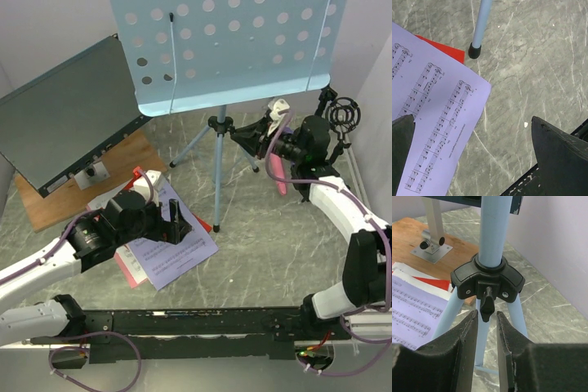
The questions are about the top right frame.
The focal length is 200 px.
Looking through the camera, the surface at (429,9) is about 308 mm away.
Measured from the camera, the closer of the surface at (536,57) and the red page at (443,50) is the red page at (443,50).
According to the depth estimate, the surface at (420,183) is 274 mm from the camera.
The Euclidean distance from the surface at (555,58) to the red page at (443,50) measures 233 mm.
